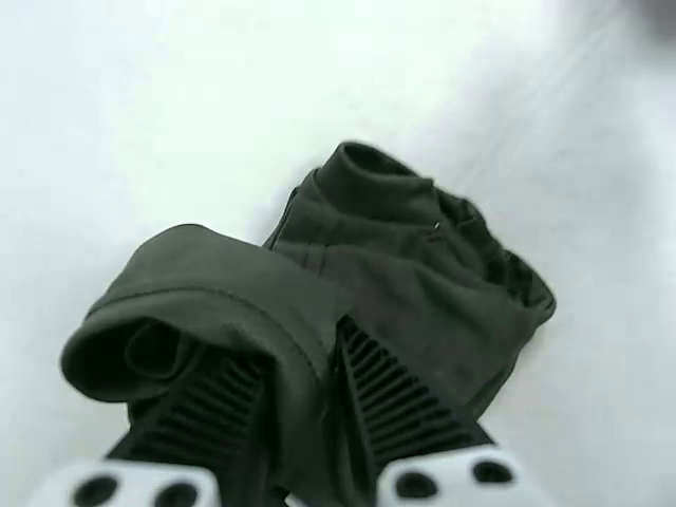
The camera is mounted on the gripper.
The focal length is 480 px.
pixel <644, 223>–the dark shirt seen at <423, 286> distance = 8.6 cm
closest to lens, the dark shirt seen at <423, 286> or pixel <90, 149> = The dark shirt seen at <423, 286>
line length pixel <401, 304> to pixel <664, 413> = 11.7 cm
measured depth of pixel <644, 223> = 17.7 cm
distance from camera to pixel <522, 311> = 17.3 cm
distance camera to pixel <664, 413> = 18.8 cm
